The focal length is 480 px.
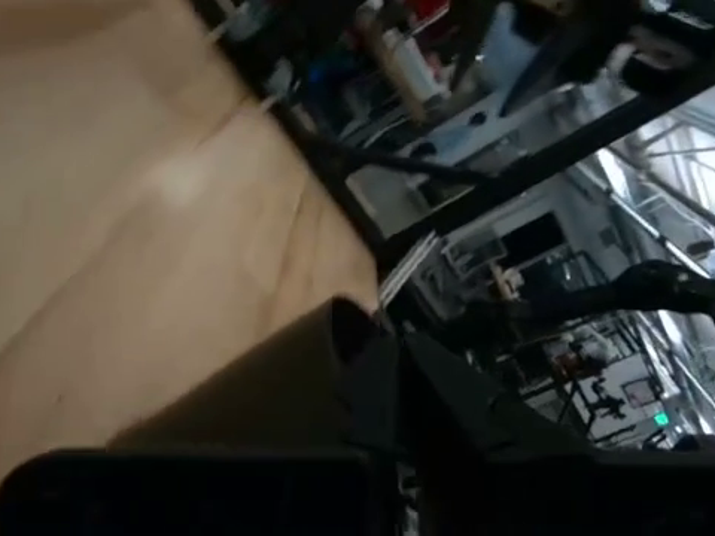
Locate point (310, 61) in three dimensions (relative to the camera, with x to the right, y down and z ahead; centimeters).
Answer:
(-6.5, -28.6, 66.9)

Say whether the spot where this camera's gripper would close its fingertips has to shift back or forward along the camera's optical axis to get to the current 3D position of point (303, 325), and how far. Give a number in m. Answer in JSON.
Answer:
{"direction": "forward", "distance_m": 0.077}

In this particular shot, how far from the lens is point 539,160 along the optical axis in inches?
28.83

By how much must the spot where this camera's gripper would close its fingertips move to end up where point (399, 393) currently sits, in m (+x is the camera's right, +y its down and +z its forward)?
(-0.003, 0.001, -0.027)

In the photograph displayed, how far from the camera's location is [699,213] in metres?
4.334

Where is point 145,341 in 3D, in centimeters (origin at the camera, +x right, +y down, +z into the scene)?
(-12.3, 4.3, 27.8)

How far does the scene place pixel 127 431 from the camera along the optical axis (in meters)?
0.228

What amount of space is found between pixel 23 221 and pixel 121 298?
0.063m

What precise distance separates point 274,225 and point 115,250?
0.790 feet

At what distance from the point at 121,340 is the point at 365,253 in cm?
54.8

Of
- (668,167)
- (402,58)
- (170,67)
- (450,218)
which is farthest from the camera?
(668,167)

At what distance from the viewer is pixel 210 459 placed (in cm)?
3.5

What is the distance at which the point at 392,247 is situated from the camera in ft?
2.671

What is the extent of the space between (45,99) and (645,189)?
5140 mm

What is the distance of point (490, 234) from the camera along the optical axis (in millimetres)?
4051

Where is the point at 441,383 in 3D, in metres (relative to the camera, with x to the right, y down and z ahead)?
(0.013, 0.018, 0.076)

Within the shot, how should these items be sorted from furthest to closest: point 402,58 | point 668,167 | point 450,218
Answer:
point 668,167 > point 402,58 > point 450,218

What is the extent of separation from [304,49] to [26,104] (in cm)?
43.6

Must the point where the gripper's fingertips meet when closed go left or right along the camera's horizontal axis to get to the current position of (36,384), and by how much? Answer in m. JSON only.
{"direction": "left", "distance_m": 0.151}

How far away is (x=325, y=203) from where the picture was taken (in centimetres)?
72.9

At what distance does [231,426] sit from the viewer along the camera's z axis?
0.566 feet

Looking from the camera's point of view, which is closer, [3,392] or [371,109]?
[3,392]

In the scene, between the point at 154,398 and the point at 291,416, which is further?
the point at 154,398

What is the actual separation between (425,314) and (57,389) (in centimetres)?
70.8

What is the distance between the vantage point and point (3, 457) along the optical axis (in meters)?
0.185

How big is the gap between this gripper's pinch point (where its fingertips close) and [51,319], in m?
0.200

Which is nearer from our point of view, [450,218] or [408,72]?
[450,218]
